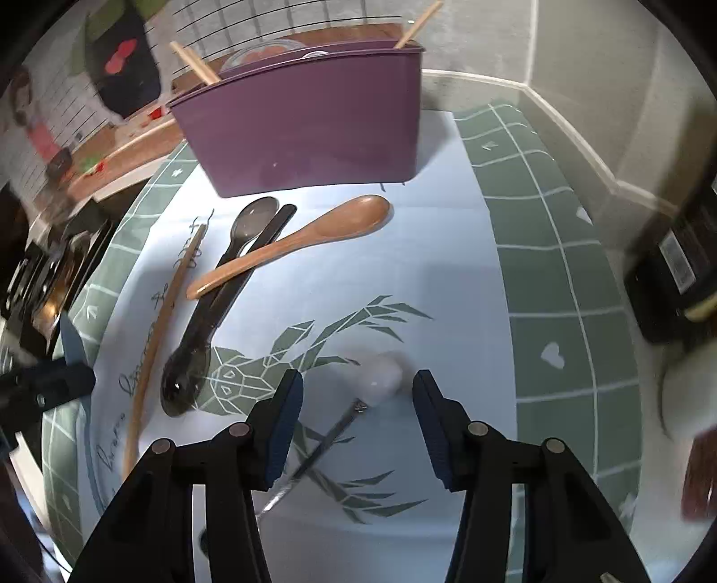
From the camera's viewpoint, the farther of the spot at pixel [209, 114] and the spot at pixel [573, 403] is the spot at pixel [209, 114].
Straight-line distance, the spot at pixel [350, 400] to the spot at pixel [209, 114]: 0.206 m.
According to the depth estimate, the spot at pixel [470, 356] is 0.128 m from the camera.
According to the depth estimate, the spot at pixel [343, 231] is 0.167 m from the camera.
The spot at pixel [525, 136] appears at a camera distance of 0.184 m.
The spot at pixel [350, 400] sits 0.126 m from the camera.
